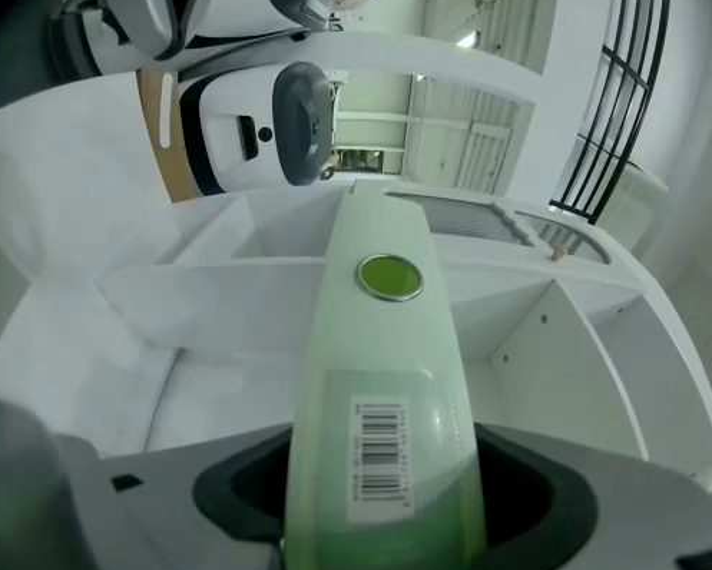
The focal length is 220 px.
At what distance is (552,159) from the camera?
3.880 feet

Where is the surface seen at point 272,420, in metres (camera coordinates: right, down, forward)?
(-0.155, 0.236, 0.335)

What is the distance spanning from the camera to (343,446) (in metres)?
0.059

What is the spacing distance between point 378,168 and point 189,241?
5.243 m

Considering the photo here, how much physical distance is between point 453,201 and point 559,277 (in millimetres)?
256

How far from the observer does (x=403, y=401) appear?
0.069 m

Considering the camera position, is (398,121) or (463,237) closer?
(463,237)

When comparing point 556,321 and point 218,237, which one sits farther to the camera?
point 218,237

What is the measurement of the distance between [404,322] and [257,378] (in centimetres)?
41.2

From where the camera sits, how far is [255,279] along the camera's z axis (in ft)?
0.941

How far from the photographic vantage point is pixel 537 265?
0.244 m

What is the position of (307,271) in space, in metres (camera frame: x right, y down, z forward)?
(-0.061, -0.018, 0.274)

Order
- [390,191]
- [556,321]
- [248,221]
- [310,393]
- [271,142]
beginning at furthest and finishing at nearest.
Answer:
[271,142] → [248,221] → [390,191] → [556,321] → [310,393]

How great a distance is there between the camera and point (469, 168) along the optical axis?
2.213 meters

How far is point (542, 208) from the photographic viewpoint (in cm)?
44.2

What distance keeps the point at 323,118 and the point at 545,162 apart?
1652 millimetres

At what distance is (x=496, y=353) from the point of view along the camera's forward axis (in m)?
0.371

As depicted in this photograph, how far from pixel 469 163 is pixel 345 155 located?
11.577 feet

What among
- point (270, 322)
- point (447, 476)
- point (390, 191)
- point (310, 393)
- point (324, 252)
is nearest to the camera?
point (447, 476)

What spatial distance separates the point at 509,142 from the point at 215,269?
6.990 ft

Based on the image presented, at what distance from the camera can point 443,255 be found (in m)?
0.249

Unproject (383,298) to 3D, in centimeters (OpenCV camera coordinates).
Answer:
(1.3, 0.6, 10.2)

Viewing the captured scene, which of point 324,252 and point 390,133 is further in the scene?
point 390,133
